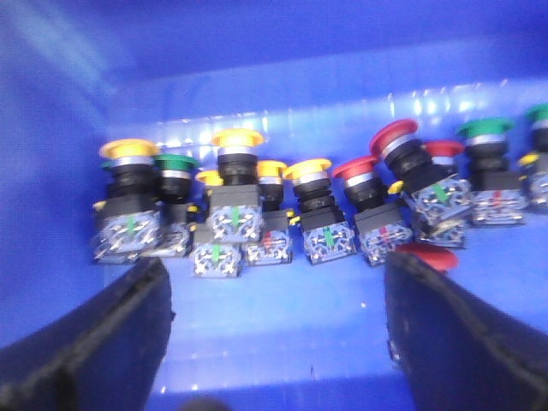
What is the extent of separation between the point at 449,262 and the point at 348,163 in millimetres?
96

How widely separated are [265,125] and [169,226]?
0.382 feet

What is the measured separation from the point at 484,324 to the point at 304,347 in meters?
0.255

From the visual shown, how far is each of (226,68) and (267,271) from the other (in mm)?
178

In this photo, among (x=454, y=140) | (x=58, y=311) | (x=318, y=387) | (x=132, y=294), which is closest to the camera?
(x=132, y=294)

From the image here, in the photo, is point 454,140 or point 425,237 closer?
point 425,237

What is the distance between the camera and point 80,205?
0.306 meters

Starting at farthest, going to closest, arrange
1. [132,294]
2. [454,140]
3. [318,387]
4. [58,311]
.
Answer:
[454,140], [318,387], [58,311], [132,294]

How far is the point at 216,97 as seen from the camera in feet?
1.197

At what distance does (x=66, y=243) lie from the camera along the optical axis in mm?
284

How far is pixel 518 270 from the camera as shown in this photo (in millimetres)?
307

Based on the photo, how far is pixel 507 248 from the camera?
31.1cm

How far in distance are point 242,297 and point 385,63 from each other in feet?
0.742

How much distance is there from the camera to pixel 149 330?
0.096 metres

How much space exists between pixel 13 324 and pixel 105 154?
0.402 ft

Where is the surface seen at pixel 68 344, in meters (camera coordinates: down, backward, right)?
(0.025, -0.068, -0.033)

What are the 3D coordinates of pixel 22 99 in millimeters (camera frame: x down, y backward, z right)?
(-52, -256, -153)

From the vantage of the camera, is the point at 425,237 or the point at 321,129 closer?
the point at 425,237

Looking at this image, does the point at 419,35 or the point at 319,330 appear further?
the point at 419,35

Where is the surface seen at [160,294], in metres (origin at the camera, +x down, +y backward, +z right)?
(0.027, -0.103, -0.028)

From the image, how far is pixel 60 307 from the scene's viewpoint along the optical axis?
0.886 ft

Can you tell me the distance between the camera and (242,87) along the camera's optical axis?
0.365m

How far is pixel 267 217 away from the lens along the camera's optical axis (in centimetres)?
30.8
